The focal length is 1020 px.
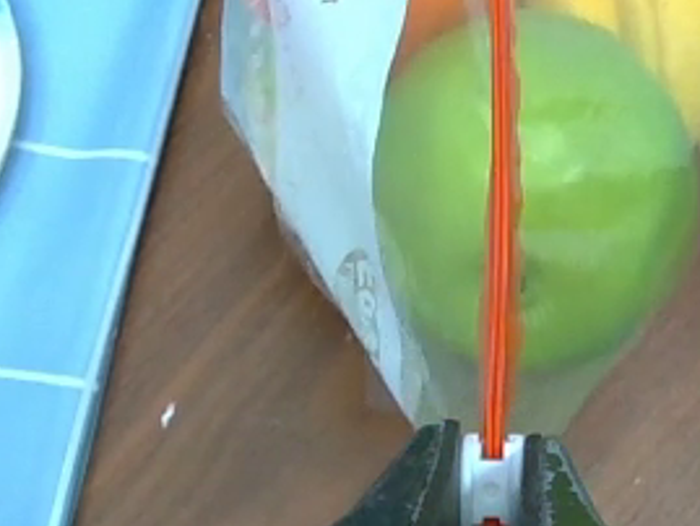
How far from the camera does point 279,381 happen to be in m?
0.367

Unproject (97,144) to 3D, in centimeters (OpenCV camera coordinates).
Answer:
(-8.8, -4.2, 38.9)

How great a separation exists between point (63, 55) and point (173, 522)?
0.176 metres

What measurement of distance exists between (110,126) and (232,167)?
45 millimetres

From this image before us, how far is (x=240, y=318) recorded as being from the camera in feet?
1.228

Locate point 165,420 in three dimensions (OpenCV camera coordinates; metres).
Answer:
(-0.062, 0.054, 0.364)

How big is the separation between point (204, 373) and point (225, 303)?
0.026 meters

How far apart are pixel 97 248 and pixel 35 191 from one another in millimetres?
33

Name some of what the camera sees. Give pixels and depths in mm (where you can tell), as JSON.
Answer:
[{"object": "white slider", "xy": [487, 480], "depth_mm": 140}, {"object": "apple", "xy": [599, 186]}]

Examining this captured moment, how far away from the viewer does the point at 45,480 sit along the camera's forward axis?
0.350 metres

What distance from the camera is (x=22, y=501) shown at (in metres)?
0.349

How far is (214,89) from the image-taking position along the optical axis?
1.312 ft

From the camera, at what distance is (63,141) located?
15.42 inches

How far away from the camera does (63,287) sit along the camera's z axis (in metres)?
0.372

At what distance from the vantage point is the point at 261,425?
36.3 centimetres
